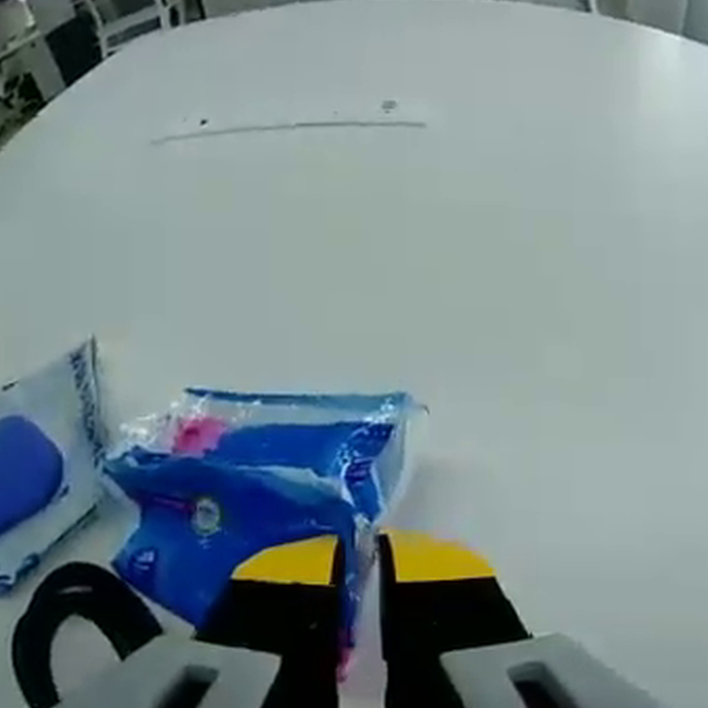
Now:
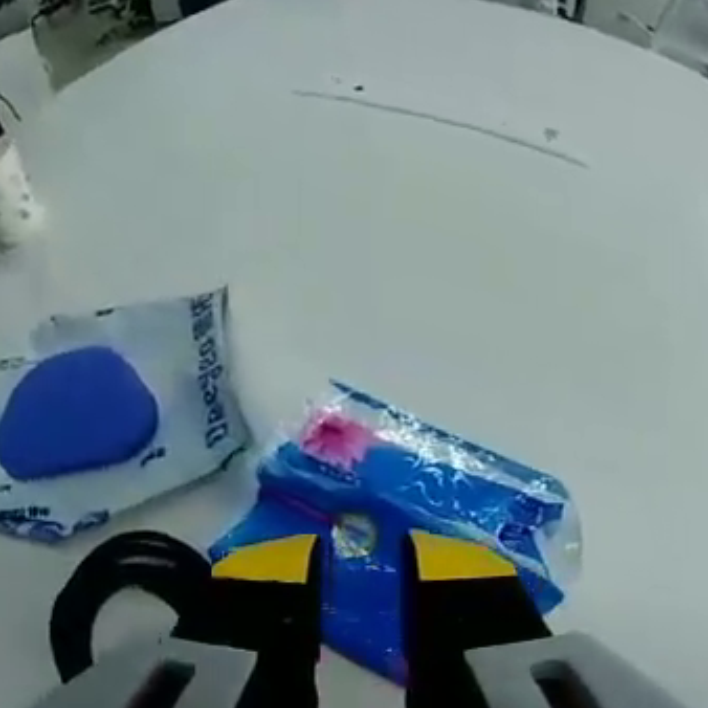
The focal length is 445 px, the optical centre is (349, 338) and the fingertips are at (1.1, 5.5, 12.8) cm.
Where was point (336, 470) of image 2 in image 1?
[185, 462]
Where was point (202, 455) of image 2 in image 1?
[94, 484]
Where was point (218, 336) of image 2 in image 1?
[91, 379]
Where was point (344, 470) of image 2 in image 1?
[195, 460]
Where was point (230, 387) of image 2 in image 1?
[102, 420]
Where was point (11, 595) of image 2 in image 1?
out of view
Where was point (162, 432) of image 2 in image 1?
[66, 474]
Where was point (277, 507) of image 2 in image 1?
[153, 513]
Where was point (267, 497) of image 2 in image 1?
[147, 504]
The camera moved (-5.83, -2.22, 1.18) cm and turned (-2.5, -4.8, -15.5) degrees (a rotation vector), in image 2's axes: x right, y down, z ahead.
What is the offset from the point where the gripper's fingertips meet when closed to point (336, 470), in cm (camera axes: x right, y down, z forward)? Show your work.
Match in image 1: (185, 462)
Lens distortion: too large to triangulate
Depth by eye ~ 16.9 cm
Right of the camera ~ -0.5 cm
Down from the camera ~ 5.2 cm
Offset = (right, down, depth) - fingertips = (-0.5, 5.2, 16.9) - (1.1, 5.5, 12.8) = (-1.6, -0.3, 4.1) cm
Is that point where the fingertips would close? no
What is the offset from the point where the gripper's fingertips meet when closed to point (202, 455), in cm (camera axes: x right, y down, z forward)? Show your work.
Match in image 1: (94, 484)
Lens distortion: too large to triangulate
Depth by eye ~ 19.0 cm
Right of the camera ~ -6.7 cm
Down from the camera ~ 5.3 cm
Offset = (right, down, depth) - fingertips = (-6.7, 5.3, 19.0) - (1.1, 5.5, 12.8) = (-7.8, -0.2, 6.2) cm
Is that point where the fingertips would close? no
